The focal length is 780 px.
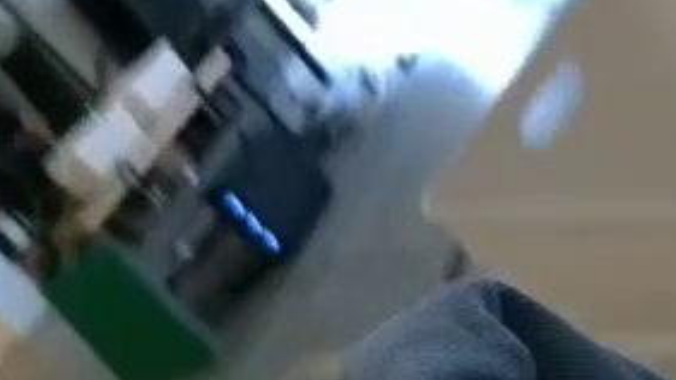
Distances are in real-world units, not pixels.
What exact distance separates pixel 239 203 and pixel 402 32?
1471 millimetres

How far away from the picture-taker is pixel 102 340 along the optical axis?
3.48m

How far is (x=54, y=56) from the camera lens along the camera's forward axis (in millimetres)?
3643

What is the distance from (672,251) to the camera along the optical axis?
1.233ft

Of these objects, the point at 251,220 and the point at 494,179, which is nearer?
the point at 494,179

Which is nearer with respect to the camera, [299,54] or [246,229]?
[246,229]

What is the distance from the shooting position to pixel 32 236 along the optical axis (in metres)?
3.52

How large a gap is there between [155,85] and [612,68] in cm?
309.8

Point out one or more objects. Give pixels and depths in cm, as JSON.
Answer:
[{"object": "grey-blue garment", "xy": [451, 376], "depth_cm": 8.8}]

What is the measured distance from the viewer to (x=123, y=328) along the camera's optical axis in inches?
134.66

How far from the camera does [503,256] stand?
18.42 inches

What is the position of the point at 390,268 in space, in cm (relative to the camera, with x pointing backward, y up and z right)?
(-297.5, -30.3, 19.7)

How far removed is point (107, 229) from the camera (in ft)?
10.75

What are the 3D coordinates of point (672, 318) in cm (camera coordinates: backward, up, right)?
(-41.6, -6.9, 17.6)

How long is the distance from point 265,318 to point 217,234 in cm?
46.9

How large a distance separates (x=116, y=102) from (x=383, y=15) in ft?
5.32

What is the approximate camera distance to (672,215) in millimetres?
358

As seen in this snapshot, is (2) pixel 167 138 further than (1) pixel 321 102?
No
